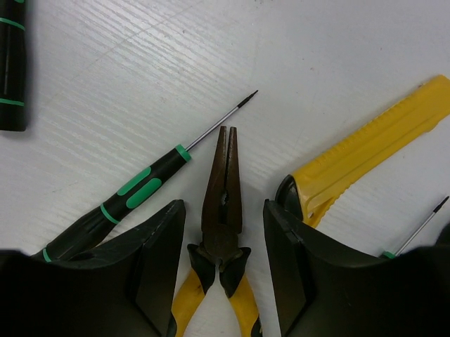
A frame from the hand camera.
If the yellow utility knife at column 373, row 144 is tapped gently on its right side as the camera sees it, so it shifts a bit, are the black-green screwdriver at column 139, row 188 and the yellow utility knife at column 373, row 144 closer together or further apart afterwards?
closer together
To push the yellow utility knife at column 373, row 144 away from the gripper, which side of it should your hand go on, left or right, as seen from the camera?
left
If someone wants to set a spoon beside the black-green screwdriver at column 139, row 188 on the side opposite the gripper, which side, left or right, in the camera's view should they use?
left
